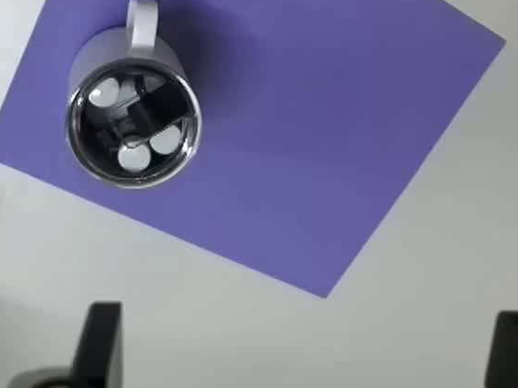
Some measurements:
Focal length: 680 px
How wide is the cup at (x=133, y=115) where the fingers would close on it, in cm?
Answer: Around 7.9 centimetres across.
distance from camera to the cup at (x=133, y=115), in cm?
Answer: It's 43.4 centimetres away.
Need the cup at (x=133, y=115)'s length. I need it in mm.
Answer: It's 113 millimetres long.
